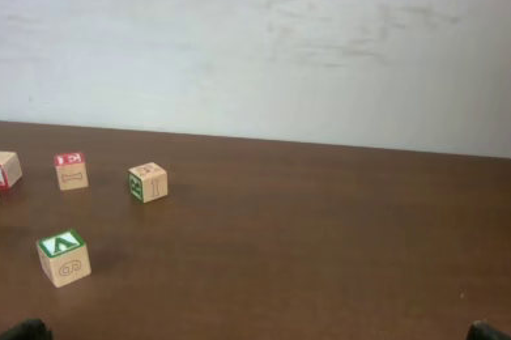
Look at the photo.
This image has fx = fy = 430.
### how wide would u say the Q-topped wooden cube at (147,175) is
Something like 4.1 centimetres.

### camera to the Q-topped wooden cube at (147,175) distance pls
Its depth is about 44.9 centimetres.

